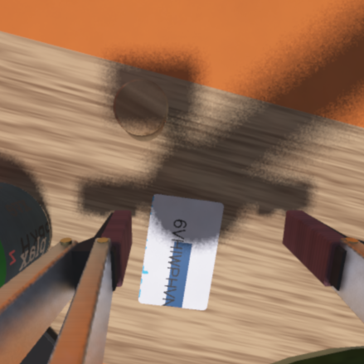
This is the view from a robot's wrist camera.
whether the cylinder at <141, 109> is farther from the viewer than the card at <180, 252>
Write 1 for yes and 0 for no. 0
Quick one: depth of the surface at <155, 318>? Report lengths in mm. About 204 millimeters.
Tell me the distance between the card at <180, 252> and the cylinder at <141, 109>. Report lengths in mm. About 112 millimeters.
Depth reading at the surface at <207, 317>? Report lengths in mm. About 208 millimeters.
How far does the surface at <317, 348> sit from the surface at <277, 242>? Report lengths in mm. About 97 millimeters.
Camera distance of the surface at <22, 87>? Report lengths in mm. About 178 millimeters.
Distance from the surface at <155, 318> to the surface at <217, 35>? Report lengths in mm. About 216 millimeters.
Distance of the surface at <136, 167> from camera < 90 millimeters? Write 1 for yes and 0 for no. 0
